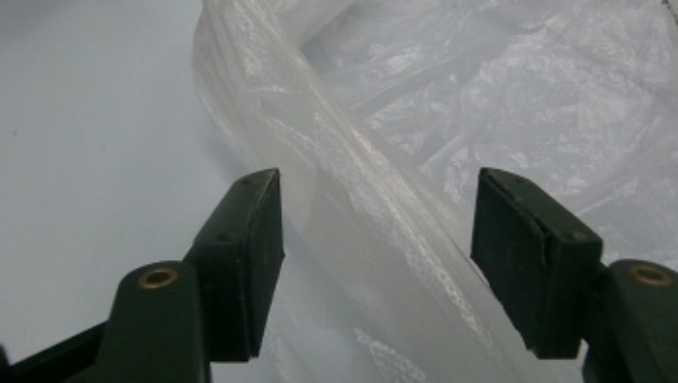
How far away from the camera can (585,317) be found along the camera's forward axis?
2.81 inches

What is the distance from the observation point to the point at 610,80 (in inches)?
6.67

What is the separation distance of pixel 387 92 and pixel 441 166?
47 millimetres

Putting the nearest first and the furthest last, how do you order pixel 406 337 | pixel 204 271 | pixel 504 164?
1. pixel 204 271
2. pixel 406 337
3. pixel 504 164

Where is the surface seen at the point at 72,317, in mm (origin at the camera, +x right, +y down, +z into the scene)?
(-110, 52, 178)

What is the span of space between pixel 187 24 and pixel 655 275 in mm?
258

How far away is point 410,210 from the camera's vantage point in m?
0.135

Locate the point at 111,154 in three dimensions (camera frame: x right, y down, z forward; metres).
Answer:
(-0.114, -0.019, 0.216)

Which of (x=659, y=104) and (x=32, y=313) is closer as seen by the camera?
(x=659, y=104)

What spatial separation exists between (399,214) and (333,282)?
0.045 meters

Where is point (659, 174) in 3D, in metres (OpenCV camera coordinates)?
(0.116, -0.006, 0.147)

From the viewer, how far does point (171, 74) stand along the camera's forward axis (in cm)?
23.3

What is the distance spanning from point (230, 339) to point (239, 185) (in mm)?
34

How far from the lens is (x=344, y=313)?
154 millimetres

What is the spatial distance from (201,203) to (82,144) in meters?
0.086

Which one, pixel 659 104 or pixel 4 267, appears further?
pixel 4 267

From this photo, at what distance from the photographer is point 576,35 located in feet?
0.601

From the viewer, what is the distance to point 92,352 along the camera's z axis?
0.067m

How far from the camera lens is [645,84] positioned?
0.538 feet

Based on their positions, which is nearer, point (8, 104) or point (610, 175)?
point (610, 175)

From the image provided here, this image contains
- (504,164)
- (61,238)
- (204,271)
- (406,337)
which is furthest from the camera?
(61,238)

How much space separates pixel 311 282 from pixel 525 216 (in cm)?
10.0

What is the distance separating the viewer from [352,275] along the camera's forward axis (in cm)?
14.3
